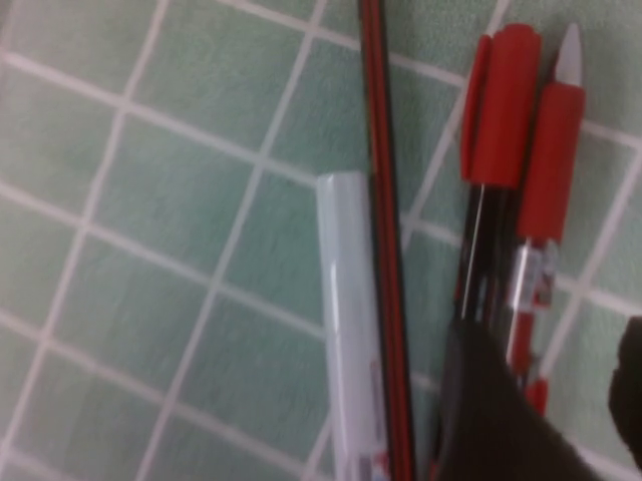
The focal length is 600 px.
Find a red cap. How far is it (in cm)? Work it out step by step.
Pixel: (500, 99)
Endpoints: (485, 184), (513, 24)
Span in pixels = √((513 − 485)² + (184 − 24)²) = 162 px
Actual span ≈ 4.3 cm
Depth = focal length × actual span / span in pixels = 600 × 4.3 / 162 = 15.9 cm
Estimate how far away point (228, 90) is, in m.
0.193
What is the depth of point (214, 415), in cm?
19.7
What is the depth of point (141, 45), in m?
0.200
